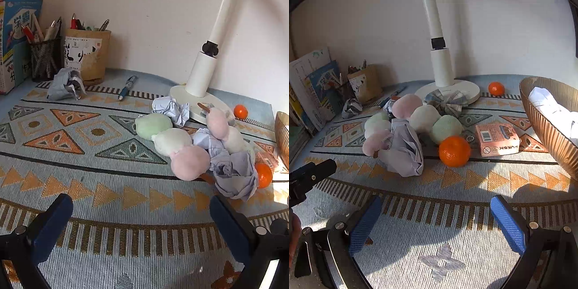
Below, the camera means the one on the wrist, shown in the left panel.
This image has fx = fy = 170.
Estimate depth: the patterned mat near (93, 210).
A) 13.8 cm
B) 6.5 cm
A)
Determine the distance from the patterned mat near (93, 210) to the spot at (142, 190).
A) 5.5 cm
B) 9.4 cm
A)
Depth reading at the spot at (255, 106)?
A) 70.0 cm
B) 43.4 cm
B)
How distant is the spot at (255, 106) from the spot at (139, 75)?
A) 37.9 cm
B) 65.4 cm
A)
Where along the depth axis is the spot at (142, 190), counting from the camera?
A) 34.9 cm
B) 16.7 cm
B)
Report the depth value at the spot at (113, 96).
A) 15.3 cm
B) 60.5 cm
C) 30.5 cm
C)
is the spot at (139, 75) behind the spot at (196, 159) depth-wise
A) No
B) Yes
B)
